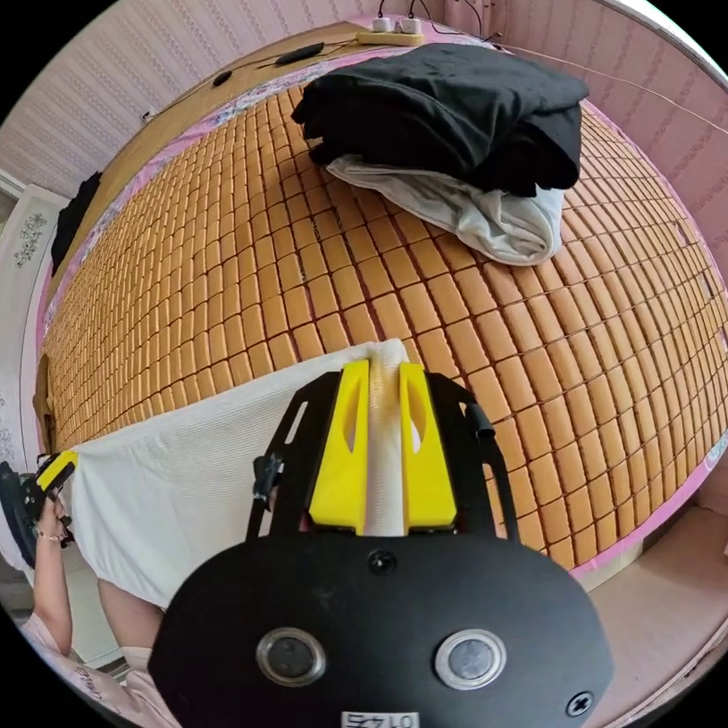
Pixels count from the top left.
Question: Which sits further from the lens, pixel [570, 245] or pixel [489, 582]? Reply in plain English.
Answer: The more distant is pixel [570, 245].

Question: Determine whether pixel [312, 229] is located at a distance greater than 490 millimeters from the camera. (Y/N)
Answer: N

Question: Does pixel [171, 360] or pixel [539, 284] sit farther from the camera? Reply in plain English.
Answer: My answer is pixel [171, 360].

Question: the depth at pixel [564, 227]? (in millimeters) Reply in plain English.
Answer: Close to 188 millimeters.

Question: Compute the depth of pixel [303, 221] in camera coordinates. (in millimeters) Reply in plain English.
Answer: That's 255 millimeters.

